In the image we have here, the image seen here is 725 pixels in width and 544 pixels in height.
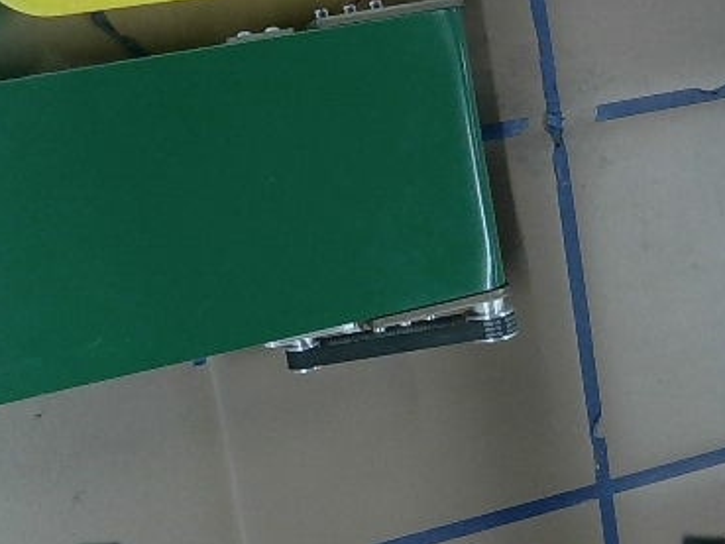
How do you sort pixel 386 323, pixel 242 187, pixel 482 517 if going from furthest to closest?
pixel 482 517
pixel 386 323
pixel 242 187

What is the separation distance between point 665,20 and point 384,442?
1.041 ft

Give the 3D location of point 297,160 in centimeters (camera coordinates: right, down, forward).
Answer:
(-3.2, -5.6, 45.1)

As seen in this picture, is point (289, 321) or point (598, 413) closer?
point (289, 321)

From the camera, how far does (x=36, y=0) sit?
0.449m

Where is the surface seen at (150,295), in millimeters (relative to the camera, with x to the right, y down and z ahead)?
(-103, 11, 441)

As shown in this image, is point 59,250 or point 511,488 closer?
point 59,250

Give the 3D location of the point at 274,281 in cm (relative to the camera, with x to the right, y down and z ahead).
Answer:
(-4.5, 0.5, 45.6)

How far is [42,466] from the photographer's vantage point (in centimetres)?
50.7

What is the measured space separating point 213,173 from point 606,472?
13.09 inches

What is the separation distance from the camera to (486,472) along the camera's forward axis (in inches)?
22.79

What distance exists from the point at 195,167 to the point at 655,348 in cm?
33.1

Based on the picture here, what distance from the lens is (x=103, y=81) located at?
0.422 meters

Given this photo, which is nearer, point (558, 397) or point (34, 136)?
point (34, 136)

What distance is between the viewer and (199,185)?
44.0 cm

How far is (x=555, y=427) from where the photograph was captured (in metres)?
0.587

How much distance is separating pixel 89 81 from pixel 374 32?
14.2 centimetres

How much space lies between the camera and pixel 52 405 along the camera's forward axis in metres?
0.504

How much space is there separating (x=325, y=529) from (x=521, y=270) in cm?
19.8

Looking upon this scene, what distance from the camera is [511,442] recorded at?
0.581 meters

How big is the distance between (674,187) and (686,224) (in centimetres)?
2.6

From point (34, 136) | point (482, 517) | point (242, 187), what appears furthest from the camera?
point (482, 517)

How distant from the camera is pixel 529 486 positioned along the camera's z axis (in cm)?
58.8
